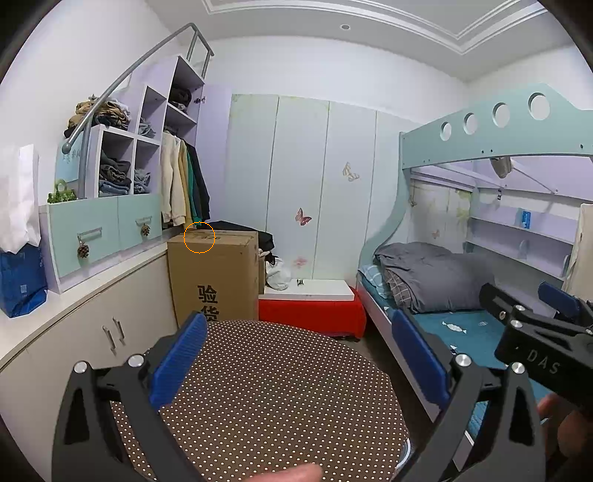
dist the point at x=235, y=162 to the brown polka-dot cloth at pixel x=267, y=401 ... 5.4 ft
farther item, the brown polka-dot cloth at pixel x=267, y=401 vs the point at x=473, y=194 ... the point at x=473, y=194
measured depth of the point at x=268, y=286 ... 5.4 ft
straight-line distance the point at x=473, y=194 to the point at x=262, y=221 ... 6.7 ft
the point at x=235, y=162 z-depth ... 5.4 ft
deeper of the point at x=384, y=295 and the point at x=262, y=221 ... the point at x=262, y=221
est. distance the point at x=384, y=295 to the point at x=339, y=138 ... 4.0 ft
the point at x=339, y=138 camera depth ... 5.4 ft
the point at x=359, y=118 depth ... 5.2 ft
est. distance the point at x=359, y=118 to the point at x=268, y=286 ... 5.0 ft
